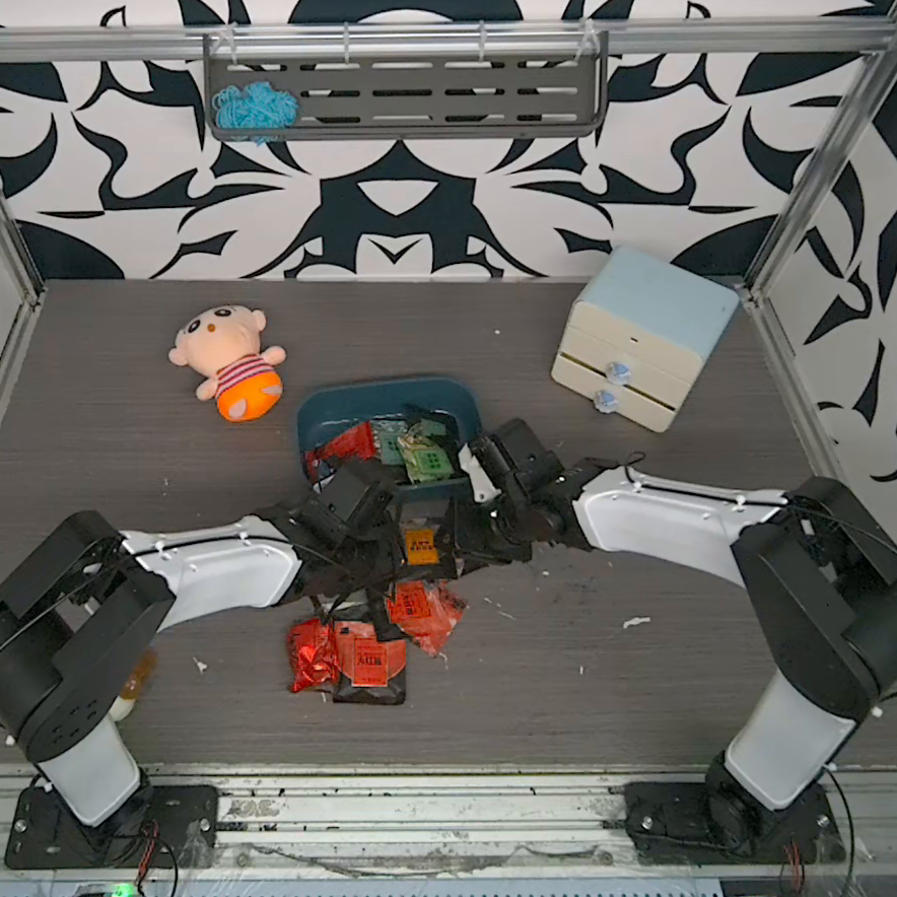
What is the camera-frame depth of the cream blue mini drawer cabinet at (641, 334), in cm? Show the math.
Actual size ≈ 20.7 cm
Edge pixels: (602, 403), (680, 265)
Size in the image = √((680 - 602)² + (403 - 265)²) = 159 px
Focal length ≈ 770 px
Distance from the camera = focal length × actual size / size in the image = 770 × 20.7 / 159 = 100.2 cm
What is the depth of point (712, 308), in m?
0.98
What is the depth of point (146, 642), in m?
0.48
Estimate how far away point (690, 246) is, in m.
1.22
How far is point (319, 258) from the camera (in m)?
1.23
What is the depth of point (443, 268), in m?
1.25
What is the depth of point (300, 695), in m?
0.83
